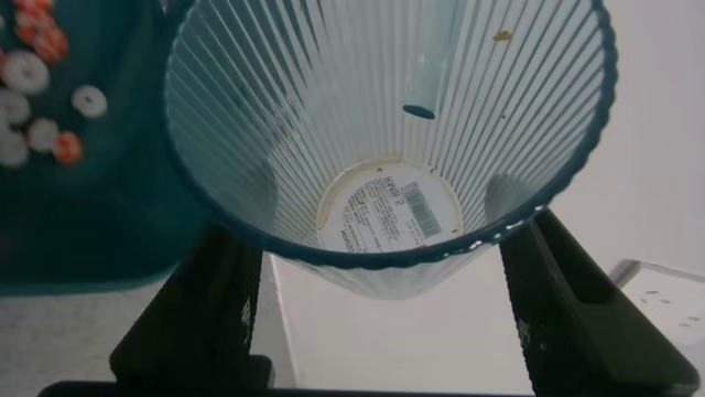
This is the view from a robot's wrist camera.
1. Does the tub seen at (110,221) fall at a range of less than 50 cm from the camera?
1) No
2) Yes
2) Yes
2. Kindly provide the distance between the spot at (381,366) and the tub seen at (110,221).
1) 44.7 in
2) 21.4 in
2) 21.4 in
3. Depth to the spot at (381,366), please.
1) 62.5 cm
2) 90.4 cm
1) 62.5 cm
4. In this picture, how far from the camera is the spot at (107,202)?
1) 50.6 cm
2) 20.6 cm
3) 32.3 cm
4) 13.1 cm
2) 20.6 cm
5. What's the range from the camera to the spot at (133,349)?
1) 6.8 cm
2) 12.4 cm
1) 6.8 cm
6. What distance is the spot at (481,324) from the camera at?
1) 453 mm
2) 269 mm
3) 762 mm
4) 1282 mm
1) 453 mm
